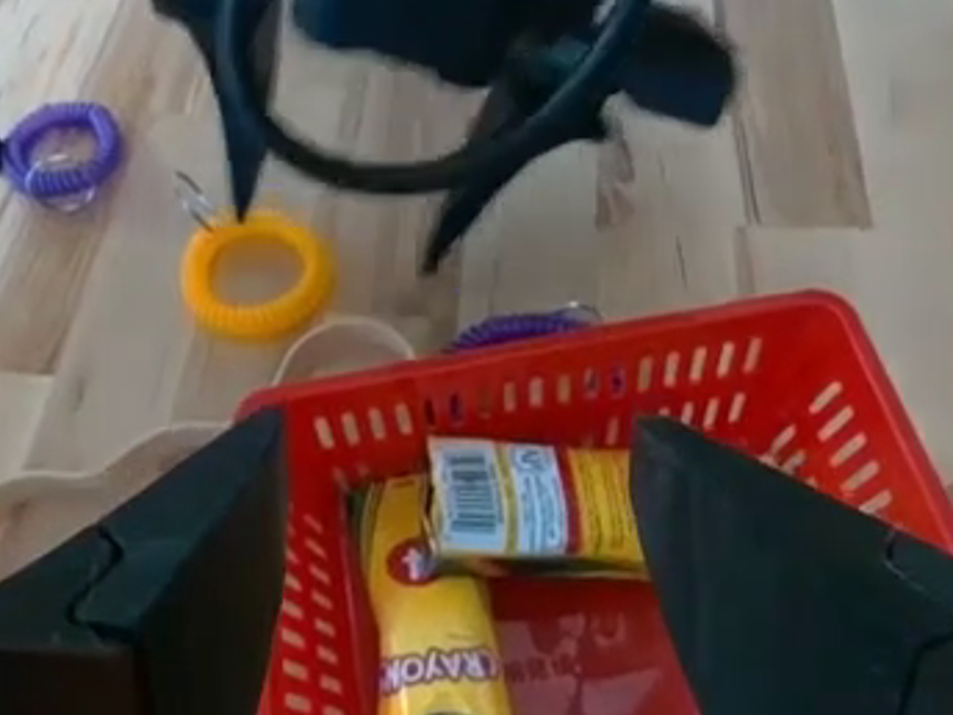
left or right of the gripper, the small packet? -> Right.
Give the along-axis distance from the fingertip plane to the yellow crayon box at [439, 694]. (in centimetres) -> 5.8 centimeters.
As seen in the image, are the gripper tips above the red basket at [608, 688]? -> Yes.
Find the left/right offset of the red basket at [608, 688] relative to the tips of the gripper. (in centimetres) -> Right 4.8 centimeters.
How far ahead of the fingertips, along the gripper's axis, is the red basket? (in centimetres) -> 8.4 centimeters.
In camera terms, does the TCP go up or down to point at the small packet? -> Down.
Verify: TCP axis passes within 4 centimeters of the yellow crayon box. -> No.
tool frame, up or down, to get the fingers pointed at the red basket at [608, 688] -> Down.
